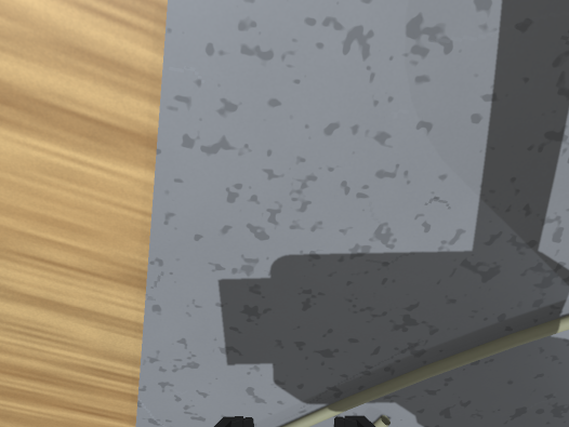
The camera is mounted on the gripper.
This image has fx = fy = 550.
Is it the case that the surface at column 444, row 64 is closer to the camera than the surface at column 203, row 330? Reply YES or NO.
YES

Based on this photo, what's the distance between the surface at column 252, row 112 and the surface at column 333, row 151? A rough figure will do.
around 2 cm

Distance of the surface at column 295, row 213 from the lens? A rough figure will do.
around 14 cm

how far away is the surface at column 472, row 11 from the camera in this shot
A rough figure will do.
around 11 cm

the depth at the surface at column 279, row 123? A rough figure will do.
around 13 cm

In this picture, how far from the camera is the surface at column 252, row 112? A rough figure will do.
around 12 cm

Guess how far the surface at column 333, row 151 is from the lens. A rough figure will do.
around 13 cm

